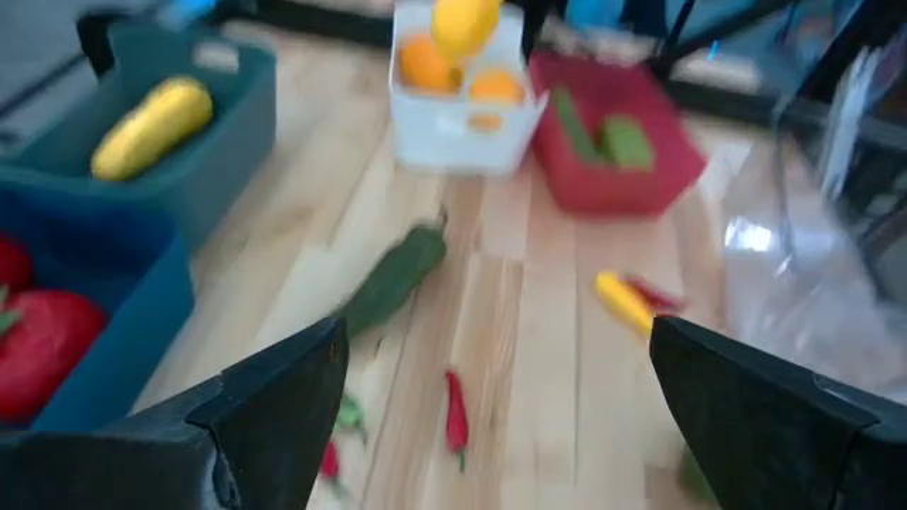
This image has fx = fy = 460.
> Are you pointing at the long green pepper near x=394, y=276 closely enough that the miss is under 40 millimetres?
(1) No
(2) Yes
1
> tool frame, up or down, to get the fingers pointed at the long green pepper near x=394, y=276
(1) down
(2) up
1
